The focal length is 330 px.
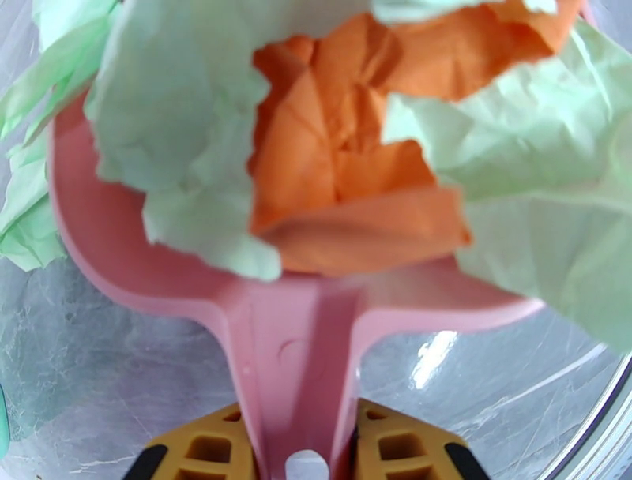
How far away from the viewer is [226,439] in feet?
0.218

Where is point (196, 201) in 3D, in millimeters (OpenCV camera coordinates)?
(-24, -10, 68)

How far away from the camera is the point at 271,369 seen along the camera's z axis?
0.069 metres

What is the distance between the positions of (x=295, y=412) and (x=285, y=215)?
44 millimetres

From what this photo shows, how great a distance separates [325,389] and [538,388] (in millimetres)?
120

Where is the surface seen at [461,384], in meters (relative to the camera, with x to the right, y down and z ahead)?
(0.064, 0.057, 0.119)

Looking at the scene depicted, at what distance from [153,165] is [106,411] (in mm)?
154

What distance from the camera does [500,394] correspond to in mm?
118

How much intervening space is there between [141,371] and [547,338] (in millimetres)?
185

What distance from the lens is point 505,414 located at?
0.392 ft

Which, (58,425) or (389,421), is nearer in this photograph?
(389,421)

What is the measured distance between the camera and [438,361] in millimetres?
118

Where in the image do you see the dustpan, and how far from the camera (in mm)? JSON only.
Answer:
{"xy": [292, 347], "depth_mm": 69}

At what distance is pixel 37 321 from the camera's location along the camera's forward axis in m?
0.137

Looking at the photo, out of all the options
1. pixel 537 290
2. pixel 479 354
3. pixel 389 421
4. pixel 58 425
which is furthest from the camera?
pixel 58 425

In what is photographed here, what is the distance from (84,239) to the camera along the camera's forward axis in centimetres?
6.8

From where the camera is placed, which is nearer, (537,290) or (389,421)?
(537,290)

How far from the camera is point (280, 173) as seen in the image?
64 mm
